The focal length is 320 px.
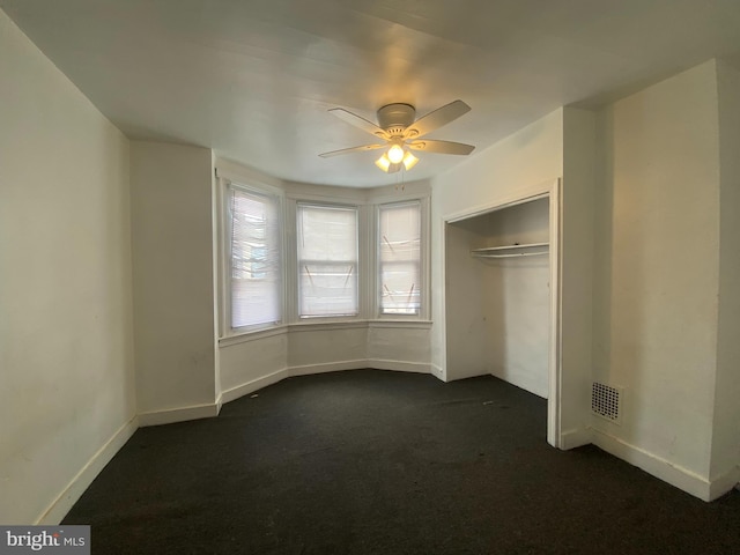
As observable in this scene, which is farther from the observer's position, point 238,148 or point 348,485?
point 238,148

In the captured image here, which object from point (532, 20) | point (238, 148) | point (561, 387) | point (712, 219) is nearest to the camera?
point (532, 20)

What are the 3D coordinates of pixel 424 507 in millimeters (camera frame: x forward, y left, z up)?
(1827, -317, -1326)

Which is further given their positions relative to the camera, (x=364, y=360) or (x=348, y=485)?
(x=364, y=360)

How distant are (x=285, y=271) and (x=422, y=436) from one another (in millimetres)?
2494

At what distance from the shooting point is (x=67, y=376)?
6.20ft

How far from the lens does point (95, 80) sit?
6.17ft

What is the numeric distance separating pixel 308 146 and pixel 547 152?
1993 mm

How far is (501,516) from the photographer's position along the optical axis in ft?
5.75

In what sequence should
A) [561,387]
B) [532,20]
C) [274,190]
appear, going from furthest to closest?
[274,190] → [561,387] → [532,20]

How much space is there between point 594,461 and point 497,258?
2.28 m

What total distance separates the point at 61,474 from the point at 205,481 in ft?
2.49

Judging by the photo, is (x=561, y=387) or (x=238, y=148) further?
(x=238, y=148)

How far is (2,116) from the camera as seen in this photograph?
143 cm

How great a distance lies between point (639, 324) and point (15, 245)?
3612 millimetres

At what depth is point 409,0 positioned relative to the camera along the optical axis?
1.33 meters

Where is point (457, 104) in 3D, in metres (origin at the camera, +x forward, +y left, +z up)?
(1.77, -0.49, 0.97)

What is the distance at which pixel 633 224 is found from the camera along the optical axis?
2186 mm

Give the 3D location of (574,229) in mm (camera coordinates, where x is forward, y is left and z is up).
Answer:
(2361, -1524, 358)

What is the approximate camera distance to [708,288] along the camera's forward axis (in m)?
1.83

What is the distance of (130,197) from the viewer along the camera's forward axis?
8.93ft

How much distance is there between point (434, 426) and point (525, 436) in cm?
74

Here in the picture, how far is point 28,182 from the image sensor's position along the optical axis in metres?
1.59
